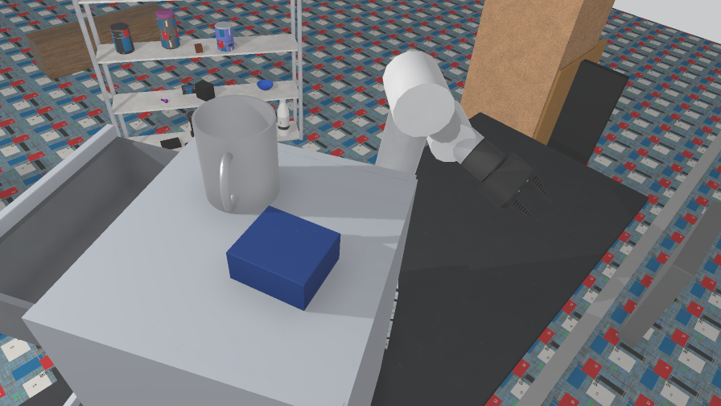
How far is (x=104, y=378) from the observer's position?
1.680 ft

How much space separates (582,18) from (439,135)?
1.593 m

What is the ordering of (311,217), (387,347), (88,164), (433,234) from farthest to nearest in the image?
(433,234) → (387,347) → (88,164) → (311,217)

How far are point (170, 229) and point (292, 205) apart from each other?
0.143 metres

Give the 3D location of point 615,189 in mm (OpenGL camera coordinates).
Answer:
(781, 41, -1495)

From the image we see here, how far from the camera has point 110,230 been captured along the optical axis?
1.825 feet

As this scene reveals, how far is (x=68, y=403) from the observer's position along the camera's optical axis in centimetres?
79.4

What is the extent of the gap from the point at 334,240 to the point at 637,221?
7.290 ft

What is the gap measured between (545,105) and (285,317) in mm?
2208

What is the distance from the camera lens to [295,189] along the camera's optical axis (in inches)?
24.76

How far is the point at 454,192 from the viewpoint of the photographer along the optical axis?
1431 millimetres

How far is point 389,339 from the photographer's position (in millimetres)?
1016

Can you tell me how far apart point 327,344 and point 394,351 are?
0.607m

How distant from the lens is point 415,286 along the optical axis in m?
1.171

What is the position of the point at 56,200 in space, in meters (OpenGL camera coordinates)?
(-0.402, 0.004, -0.647)

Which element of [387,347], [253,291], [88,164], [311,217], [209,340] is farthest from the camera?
[387,347]

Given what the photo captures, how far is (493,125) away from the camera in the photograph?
1710 mm

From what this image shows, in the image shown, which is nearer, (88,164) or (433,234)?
(88,164)

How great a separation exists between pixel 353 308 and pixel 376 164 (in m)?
0.404

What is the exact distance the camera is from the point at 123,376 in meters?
0.493

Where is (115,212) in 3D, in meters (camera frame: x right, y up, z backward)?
(-0.372, -0.014, -0.743)

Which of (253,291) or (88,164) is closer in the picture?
(253,291)
